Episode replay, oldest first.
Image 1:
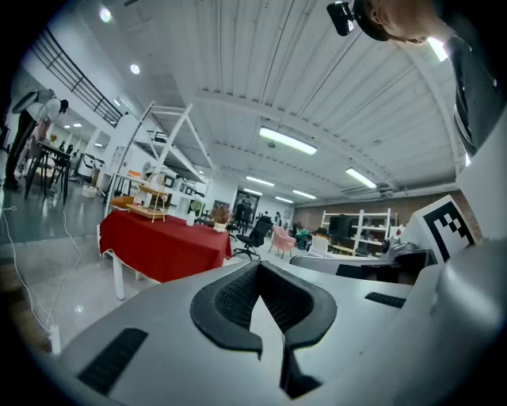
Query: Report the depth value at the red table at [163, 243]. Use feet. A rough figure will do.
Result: 2
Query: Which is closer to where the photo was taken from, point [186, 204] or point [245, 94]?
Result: point [245, 94]
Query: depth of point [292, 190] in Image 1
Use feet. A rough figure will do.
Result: 17
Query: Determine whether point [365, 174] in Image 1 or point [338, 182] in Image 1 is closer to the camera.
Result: point [365, 174] in Image 1
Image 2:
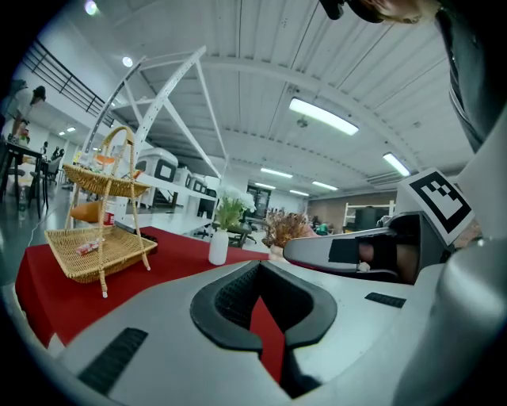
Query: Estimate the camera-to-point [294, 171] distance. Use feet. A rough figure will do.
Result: 14
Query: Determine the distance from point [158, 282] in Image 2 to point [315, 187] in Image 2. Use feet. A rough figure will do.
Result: 17
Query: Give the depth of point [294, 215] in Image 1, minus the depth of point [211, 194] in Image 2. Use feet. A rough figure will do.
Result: 11
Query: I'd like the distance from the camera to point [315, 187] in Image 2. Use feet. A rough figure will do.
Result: 15
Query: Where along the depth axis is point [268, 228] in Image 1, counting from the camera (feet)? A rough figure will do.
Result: 9
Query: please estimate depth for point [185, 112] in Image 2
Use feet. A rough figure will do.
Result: 3
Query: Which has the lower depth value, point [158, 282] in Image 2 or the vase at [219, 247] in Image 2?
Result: point [158, 282] in Image 2
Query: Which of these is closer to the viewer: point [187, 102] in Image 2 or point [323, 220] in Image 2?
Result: point [187, 102] in Image 2
